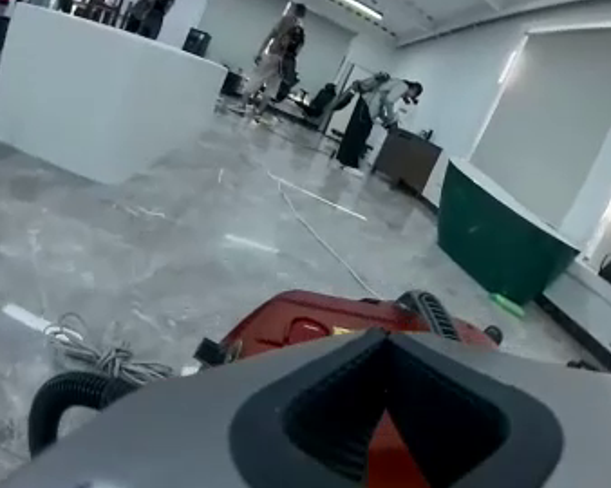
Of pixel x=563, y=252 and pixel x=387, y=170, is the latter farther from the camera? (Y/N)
Y
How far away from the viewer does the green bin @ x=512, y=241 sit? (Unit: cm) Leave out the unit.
127
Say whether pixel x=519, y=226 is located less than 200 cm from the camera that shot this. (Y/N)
Y
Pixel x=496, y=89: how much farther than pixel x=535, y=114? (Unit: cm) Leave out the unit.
44
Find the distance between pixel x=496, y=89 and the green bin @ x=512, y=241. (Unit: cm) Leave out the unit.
230
